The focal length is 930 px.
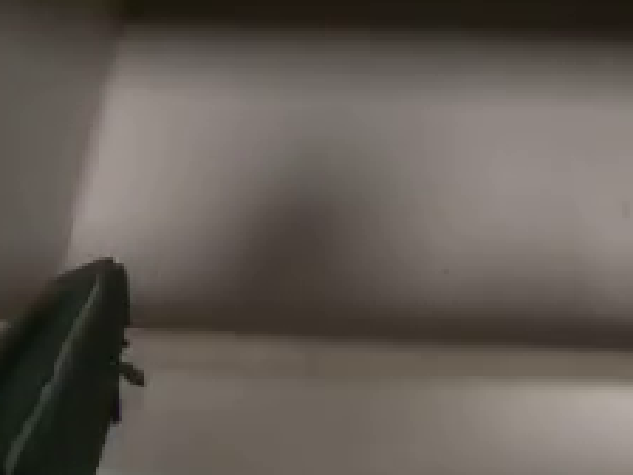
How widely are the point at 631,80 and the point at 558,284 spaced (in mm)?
85

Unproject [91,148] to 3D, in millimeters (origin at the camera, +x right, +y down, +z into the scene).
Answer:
(-79, -31, 345)

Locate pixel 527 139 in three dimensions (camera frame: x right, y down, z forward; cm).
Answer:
(7.5, -3.4, 32.6)

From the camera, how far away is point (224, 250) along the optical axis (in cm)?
31.9

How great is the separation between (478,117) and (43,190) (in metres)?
0.150

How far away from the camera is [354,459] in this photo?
0.419ft

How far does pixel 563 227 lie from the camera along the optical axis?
1.018 feet

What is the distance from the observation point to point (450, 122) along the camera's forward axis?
1.091ft

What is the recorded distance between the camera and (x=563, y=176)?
1.044 feet

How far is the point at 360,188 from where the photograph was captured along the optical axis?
32.6 centimetres

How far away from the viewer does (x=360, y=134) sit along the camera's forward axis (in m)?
0.335

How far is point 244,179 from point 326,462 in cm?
21.4

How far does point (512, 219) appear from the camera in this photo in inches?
12.33

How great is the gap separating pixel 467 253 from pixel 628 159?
67 mm

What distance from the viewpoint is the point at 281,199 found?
0.329 metres

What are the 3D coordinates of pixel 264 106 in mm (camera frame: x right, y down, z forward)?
(-18, -47, 345)
